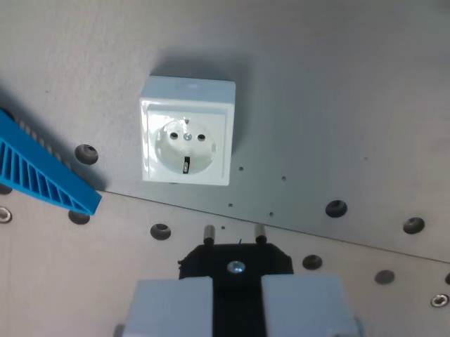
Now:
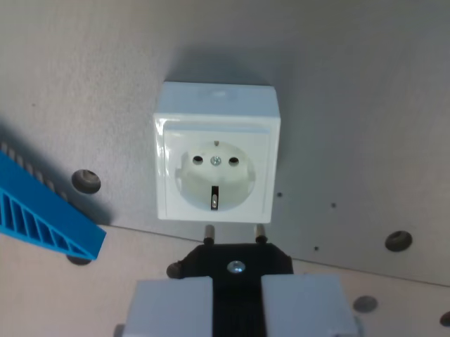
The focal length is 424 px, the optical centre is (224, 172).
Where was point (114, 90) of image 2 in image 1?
[110, 81]
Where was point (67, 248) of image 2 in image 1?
[70, 205]
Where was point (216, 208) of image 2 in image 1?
[186, 172]
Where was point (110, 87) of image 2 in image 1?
[107, 79]
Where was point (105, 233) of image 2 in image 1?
[101, 196]
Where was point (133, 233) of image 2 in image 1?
[124, 198]
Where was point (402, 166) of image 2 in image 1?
[336, 147]
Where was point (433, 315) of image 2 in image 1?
[368, 273]
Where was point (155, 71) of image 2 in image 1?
[143, 67]
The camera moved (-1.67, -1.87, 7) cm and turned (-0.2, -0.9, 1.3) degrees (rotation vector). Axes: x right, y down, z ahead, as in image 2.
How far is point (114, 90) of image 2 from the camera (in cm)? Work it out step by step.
In image 1: (110, 81)
Lens distortion: small
Corrected for the turn = (110, 81) rotated by (0.2, 0.9, -1.3) degrees = (115, 82)
Shift in y = 82 − 90 = -8 px, too small to triangulate
Depth by eye ≈ 24.2 cm
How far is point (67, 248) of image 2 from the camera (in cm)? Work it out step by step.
In image 1: (70, 205)
Lens distortion: small
Corrected for the turn = (70, 205) rotated by (0.2, 0.9, -1.3) degrees = (78, 207)
Shift in y = 207 − 248 = -41 px
Pixels from centre = 207 − 172 = 35 px
Depth = (focal length × move down − pixels from centre × move ahead) ÷ shift = (424 × (-1.87) − 35 × 7) ÷ (-41) = (-792.88 − 245) ÷ (-41) = -1037.88 ÷ (-41) = 25.3 cm
